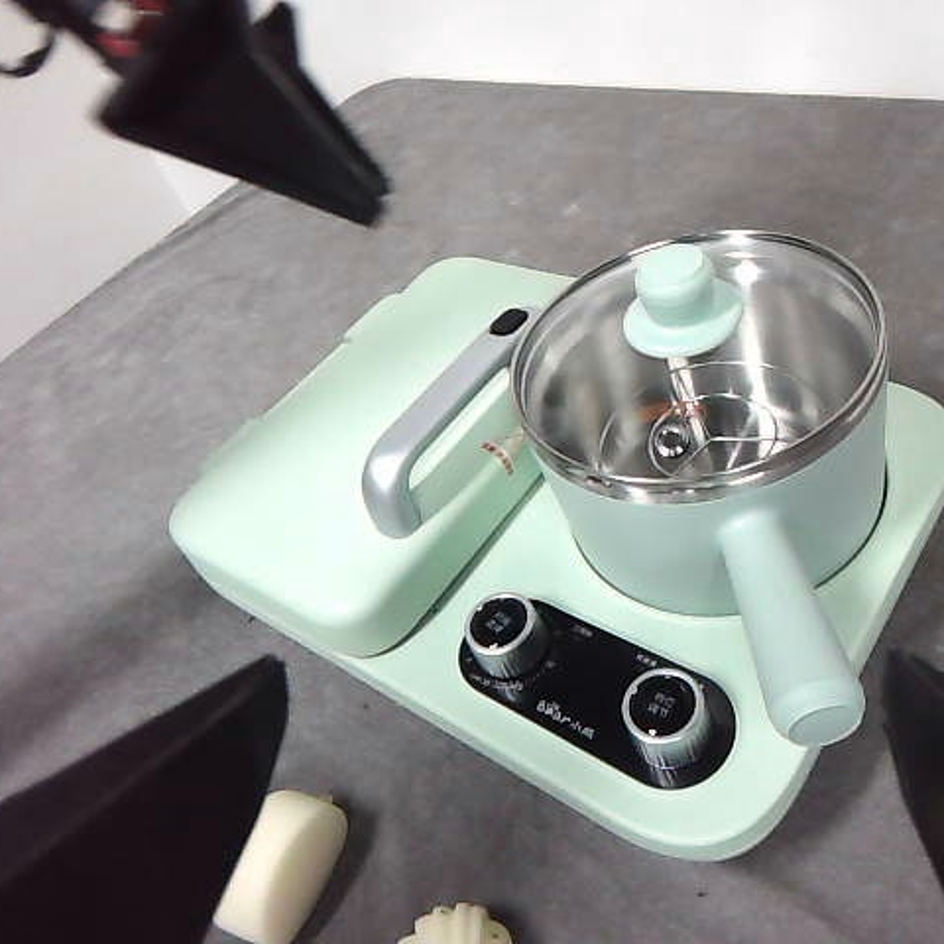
Query: distance from fingertips to the smooth cream-white block bun at 295,844?
Result: 330 mm
